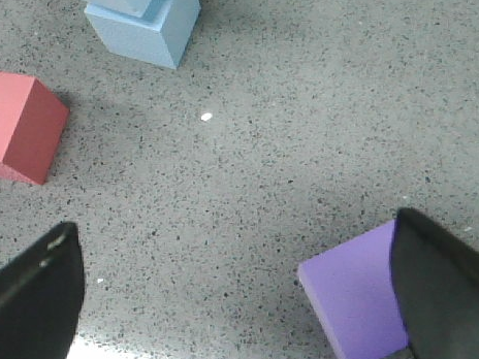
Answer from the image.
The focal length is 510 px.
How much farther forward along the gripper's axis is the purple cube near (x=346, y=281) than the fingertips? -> Roughly 5.2 in ahead of the tips.
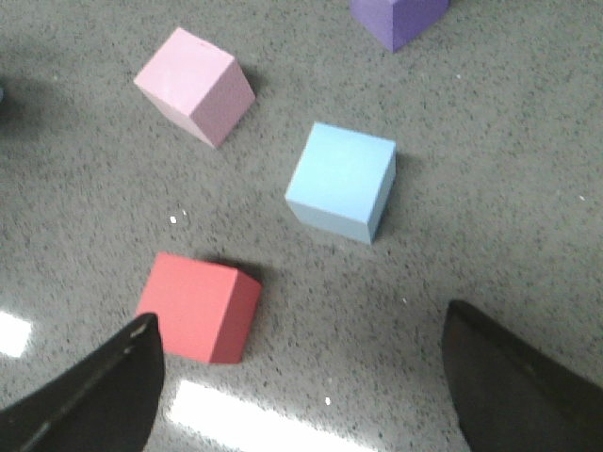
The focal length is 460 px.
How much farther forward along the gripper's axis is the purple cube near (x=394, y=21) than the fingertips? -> Roughly 11.7 in ahead of the tips.
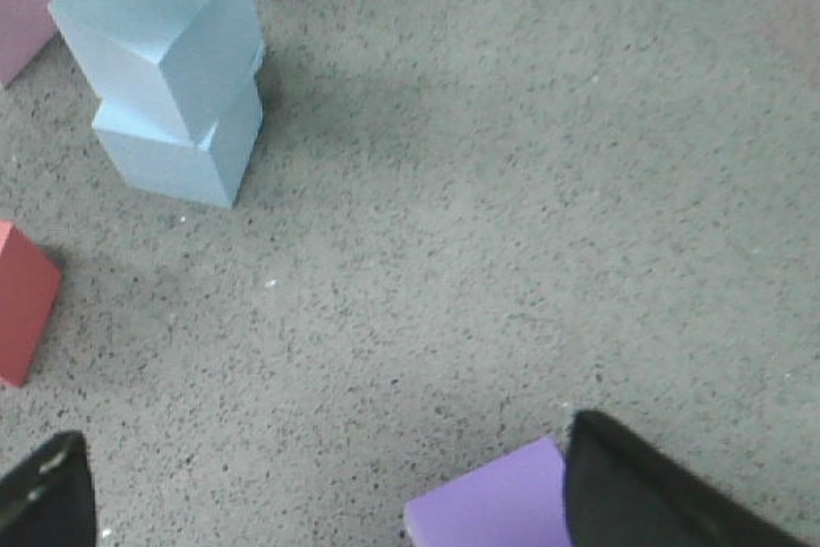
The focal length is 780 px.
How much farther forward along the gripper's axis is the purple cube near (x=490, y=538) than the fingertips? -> Roughly 5.3 in ahead of the tips.
